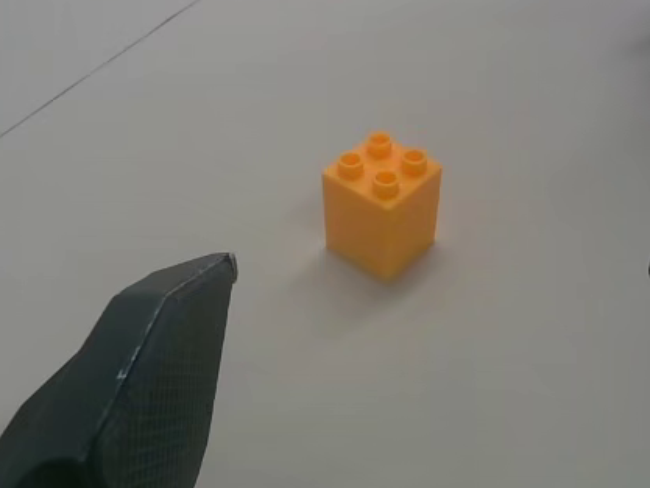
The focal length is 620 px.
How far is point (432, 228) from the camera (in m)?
0.23
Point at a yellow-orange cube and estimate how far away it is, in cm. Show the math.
Position in the image: (382, 184)
Opposite edges: (371, 274), (386, 134)
Size in pixels = √((386 − 371)² + (274 − 134)²) = 141 px
Physical size ≈ 5.0 cm
Depth = focal length × physical size ÷ size in pixels = 620 × 5.0 ÷ 141 = 22.0 cm
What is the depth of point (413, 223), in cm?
21.4
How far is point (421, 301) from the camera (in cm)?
21.3
